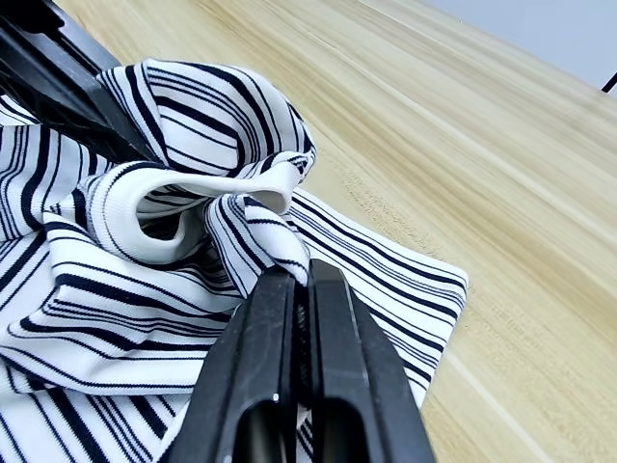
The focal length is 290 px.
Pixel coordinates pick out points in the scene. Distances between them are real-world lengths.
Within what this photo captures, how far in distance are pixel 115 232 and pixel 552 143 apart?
1.395 ft

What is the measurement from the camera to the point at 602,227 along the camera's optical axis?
0.764 feet

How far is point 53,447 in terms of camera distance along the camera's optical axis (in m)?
0.085

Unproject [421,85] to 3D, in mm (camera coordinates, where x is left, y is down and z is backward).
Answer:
(-142, -202, -362)

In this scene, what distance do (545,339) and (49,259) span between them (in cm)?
22.9

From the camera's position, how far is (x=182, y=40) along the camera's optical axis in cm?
30.7

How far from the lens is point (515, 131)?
0.325m

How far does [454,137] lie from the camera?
28.5cm

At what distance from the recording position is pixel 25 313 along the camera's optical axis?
0.326 ft

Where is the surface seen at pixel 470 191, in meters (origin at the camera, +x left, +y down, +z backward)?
(-0.128, -0.045, -0.228)

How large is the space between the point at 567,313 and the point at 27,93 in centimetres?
26.6

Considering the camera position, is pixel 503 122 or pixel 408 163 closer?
pixel 408 163

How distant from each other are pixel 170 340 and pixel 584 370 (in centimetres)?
19.1

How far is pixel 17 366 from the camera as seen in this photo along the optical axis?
0.093 metres

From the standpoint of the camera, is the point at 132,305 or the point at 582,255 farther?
the point at 582,255

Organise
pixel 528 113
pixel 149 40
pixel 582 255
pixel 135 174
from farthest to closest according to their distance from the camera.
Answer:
1. pixel 528 113
2. pixel 149 40
3. pixel 582 255
4. pixel 135 174

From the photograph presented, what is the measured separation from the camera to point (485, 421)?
0.383ft

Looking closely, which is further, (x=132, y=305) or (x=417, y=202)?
(x=417, y=202)

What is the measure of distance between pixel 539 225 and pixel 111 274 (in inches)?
10.46

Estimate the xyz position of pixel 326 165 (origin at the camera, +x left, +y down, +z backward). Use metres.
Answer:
(-0.014, -0.060, -0.212)

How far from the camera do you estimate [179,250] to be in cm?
11.1

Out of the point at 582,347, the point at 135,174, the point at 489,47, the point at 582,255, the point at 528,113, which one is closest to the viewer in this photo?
the point at 135,174

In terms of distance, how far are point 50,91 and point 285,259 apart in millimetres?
99
